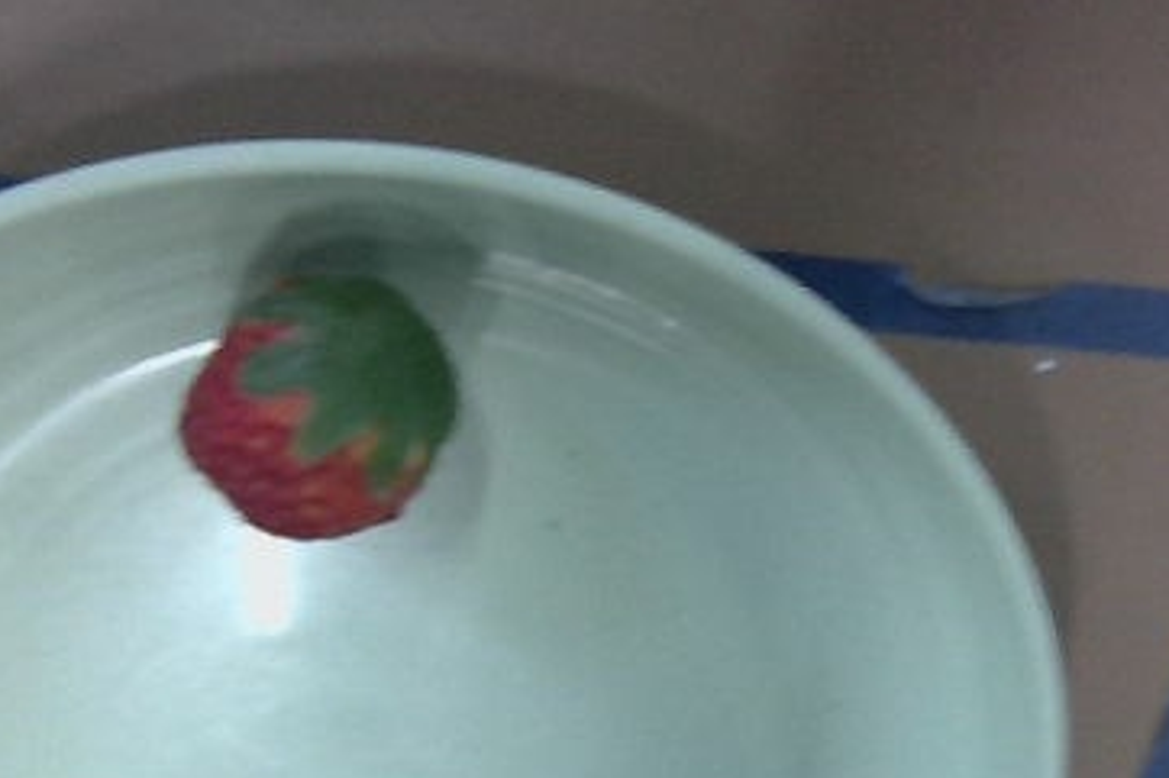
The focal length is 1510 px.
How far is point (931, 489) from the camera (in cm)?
20.2
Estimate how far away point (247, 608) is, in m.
0.214
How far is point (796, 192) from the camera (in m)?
0.195
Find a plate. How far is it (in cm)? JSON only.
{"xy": [670, 727], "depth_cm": 23.1}
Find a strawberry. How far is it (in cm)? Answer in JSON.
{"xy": [318, 414], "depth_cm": 17.7}
